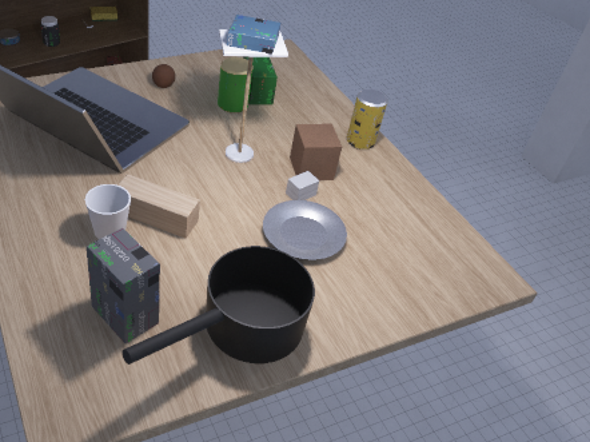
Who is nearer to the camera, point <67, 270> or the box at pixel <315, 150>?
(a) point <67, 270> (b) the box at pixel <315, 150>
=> a
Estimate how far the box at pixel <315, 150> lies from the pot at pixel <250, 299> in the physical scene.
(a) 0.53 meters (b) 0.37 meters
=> b
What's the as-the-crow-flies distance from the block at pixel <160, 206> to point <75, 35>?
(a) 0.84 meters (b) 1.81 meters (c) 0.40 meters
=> b
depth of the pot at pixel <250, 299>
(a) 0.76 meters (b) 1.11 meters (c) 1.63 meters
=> b
